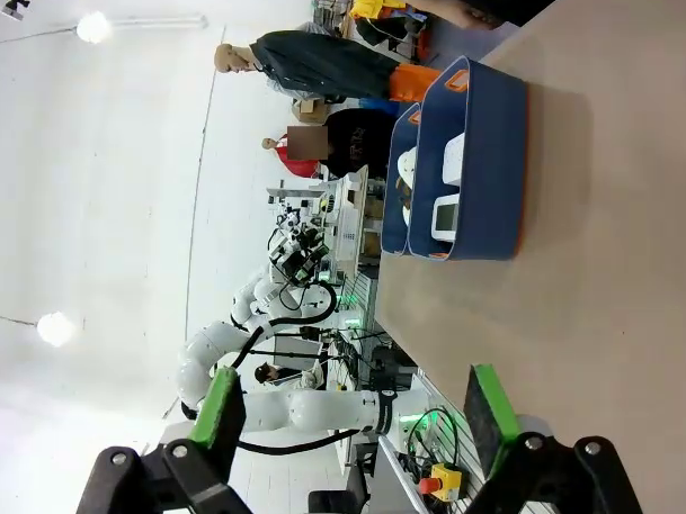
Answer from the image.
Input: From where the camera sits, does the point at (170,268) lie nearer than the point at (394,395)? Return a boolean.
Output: False
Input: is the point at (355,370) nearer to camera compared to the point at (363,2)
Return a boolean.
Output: True
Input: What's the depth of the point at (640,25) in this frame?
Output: 0.27 meters.
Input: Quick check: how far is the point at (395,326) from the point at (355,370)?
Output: 1.35 meters.
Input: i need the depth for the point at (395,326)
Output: 1.05 meters.
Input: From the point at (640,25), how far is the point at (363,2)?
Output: 3.75 meters.
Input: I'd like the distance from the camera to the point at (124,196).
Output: 4.21 meters.
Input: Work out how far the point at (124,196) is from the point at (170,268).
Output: 1.01 meters.
